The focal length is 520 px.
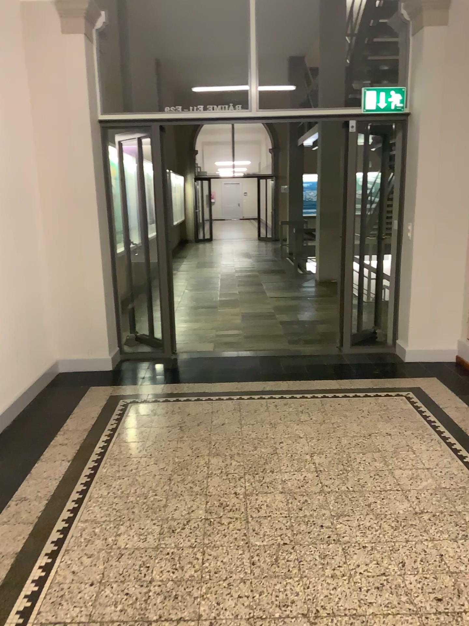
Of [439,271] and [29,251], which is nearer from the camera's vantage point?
[29,251]

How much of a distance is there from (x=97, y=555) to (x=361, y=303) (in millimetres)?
3362

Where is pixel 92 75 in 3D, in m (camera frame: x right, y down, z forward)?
(-1.11, -1.82, 4.11)

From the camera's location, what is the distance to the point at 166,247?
4.87 m

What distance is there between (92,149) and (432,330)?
3.28 m

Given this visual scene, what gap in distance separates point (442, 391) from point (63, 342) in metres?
3.16

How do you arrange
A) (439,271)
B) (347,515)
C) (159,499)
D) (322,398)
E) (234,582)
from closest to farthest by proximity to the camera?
1. (234,582)
2. (347,515)
3. (159,499)
4. (322,398)
5. (439,271)

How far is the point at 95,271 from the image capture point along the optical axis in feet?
14.5

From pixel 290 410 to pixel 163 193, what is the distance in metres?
2.35

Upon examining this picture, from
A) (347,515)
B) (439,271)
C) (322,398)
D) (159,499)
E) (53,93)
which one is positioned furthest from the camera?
(439,271)

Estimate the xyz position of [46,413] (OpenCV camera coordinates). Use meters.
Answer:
(-1.33, 0.76, 3.70)

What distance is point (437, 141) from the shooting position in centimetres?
423

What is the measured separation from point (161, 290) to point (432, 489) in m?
3.00

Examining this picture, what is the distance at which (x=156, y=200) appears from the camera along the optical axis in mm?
4789

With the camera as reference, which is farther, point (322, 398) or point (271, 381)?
point (271, 381)

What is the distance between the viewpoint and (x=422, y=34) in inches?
169

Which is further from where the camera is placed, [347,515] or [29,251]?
[29,251]

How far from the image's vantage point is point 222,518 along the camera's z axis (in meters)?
2.45

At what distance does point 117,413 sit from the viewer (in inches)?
145

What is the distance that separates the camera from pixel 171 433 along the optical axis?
11.0ft

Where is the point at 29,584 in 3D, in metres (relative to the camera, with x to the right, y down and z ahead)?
(-0.81, 1.10, 2.06)

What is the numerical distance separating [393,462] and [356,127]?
2.94 m

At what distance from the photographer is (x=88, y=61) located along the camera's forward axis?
4066 millimetres
